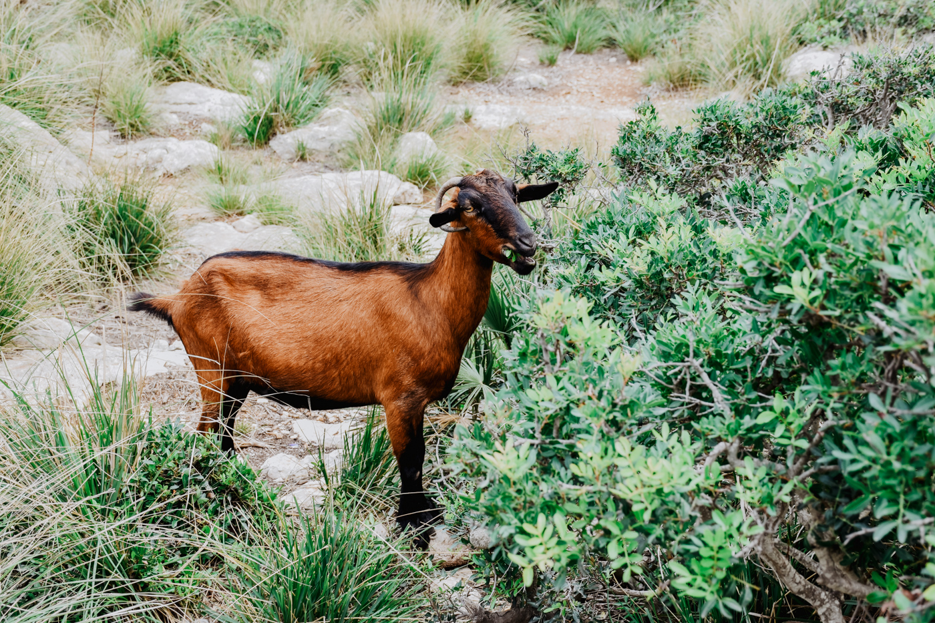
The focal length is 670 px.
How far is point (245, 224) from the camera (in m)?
6.770
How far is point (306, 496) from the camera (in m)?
3.520
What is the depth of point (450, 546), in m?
3.250
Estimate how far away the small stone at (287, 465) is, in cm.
391.4
